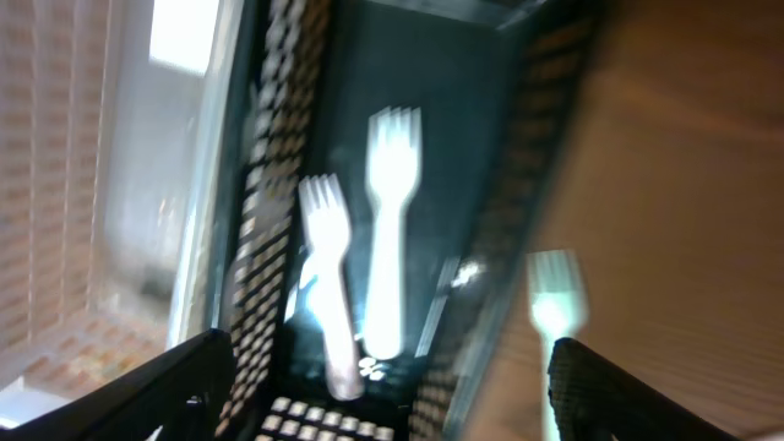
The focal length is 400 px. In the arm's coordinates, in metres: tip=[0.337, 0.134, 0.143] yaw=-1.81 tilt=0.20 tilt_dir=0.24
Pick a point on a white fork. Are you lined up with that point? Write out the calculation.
White fork: pixel (325, 213)
Going straight down, the gripper lands at: (412, 213)
Error right in the picture ≈ -0.054 m
Error up in the picture ≈ -0.002 m
Picture right, in the arm's axes = (cos(yaw), sin(yaw)) = (cos(-1.81), sin(-1.81)) = (-0.237, -0.972)
Picture up, in the arm's axes = (-sin(yaw), cos(yaw)) = (0.972, -0.237)
Move = error right × picture right + error up × picture up = -0.054 × (-0.237, -0.972) + (-0.002) × (0.972, -0.237) = (0.011, 0.053) m
Target = tip + move = (0.337, 0.134) + (0.011, 0.053) = (0.348, 0.187) m
Length of the move = √(0.011² + 0.053²) = 0.054 m
Lined up (within 0.02 m)? 0.054 ≥ 0.02, so no
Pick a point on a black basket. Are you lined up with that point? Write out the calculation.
Black basket: pixel (341, 59)
Going straight down, the gripper lands at: (412, 213)
Error right in the picture ≈ -0.042 m
Error up in the picture ≈ 0.088 m
Picture right, in the arm's axes = (cos(yaw), sin(yaw)) = (cos(-1.81), sin(-1.81)) = (-0.237, -0.972)
Picture up, in the arm's axes = (-sin(yaw), cos(yaw)) = (0.972, -0.237)
Move = error right × picture right + error up × picture up = -0.042 × (-0.237, -0.972) + 0.088 × (0.972, -0.237) = (0.095, 0.020) m
Target = tip + move = (0.337, 0.134) + (0.095, 0.020) = (0.432, 0.154) m
Length of the move = √(0.095² + 0.020²) = 0.097 m
Lined up (within 0.02 m)? 0.097 ≥ 0.02, so no
